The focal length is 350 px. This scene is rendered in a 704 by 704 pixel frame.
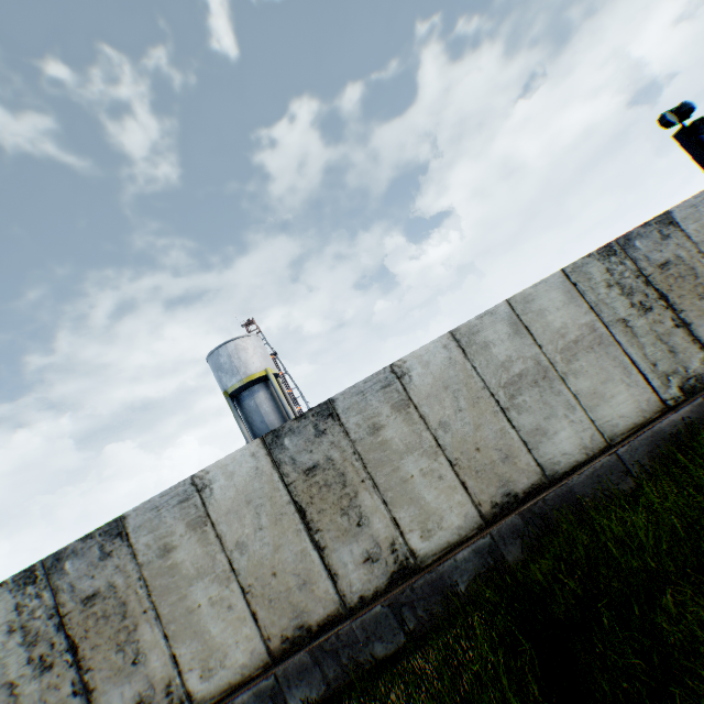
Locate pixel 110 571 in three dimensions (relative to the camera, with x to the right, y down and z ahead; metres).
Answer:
(-3.64, 3.30, 5.30)

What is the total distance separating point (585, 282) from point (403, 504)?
510cm

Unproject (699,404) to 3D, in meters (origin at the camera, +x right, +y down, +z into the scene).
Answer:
(5.78, 0.87, 5.86)

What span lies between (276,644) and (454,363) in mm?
5028

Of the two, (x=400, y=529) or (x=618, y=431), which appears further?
(x=618, y=431)

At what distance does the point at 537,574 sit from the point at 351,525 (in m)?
2.57

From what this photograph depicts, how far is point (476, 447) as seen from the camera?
5.73 meters

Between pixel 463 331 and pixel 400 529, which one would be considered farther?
pixel 463 331

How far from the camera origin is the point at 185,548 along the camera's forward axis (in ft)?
17.6

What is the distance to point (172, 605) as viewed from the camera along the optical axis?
5.20 m

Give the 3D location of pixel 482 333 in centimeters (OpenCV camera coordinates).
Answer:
(228, -32, 617)

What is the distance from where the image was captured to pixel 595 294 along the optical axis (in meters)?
6.34

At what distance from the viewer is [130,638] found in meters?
5.11

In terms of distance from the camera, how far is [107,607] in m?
5.19

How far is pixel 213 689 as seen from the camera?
16.3ft

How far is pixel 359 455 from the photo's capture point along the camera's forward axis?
18.7 feet

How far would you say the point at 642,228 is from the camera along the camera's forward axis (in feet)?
21.8

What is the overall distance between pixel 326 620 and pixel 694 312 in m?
8.04

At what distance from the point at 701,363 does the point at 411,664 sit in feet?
21.9

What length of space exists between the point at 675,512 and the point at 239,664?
621 centimetres

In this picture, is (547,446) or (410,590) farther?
(547,446)
